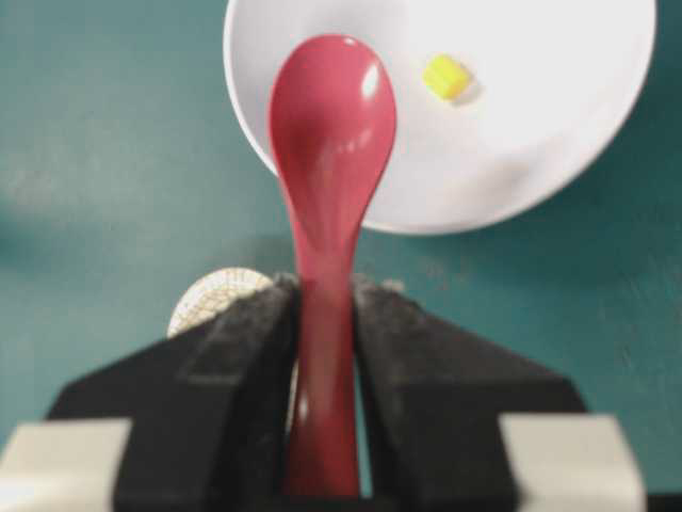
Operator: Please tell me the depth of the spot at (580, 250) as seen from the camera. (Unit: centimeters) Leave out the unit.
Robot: 28.2
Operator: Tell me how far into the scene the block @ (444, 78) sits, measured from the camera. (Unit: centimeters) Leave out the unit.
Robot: 27.7
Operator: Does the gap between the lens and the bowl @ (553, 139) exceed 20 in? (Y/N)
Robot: N
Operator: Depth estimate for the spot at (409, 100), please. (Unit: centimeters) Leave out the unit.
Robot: 29.0
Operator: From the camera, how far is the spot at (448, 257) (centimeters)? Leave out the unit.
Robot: 29.4
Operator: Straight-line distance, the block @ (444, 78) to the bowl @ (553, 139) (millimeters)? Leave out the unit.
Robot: 50
